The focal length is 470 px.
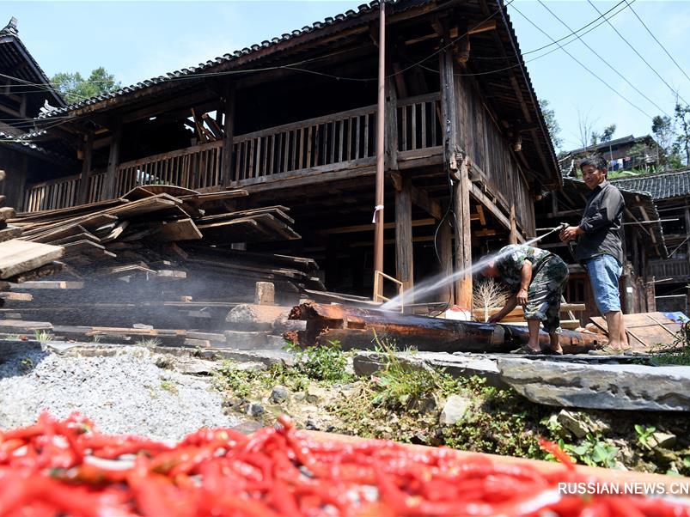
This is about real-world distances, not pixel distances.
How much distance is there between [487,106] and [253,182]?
18.8 ft

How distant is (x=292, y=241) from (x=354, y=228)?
194cm

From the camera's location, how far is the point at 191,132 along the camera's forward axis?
1560 cm

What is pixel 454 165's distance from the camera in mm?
7987

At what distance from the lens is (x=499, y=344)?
5437mm

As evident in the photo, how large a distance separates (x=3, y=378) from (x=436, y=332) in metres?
3.59

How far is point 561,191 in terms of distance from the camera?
17888mm

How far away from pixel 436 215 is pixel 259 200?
3.95m

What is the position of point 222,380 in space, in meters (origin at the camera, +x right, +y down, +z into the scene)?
(-1.04, 1.04, 3.96)

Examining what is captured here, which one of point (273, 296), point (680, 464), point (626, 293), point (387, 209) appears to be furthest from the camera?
point (626, 293)

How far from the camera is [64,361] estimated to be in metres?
3.33

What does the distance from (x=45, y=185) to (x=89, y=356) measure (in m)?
12.5

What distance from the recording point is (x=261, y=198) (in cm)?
1017

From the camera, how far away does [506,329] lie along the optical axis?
18.0ft

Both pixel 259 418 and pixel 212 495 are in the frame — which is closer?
pixel 212 495

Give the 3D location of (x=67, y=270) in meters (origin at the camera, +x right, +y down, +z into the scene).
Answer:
(-3.90, 0.17, 6.50)

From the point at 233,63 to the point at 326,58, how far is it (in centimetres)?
188

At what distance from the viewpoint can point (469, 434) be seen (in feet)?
9.11

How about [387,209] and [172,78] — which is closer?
[172,78]

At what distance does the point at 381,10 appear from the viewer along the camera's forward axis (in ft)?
25.5

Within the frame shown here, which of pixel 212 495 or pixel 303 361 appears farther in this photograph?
pixel 303 361

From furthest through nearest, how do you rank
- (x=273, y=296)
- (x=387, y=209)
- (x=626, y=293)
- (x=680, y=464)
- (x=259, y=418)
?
1. (x=626, y=293)
2. (x=387, y=209)
3. (x=273, y=296)
4. (x=259, y=418)
5. (x=680, y=464)

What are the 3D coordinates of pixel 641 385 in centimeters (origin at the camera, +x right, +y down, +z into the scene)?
(146, 62, 237)
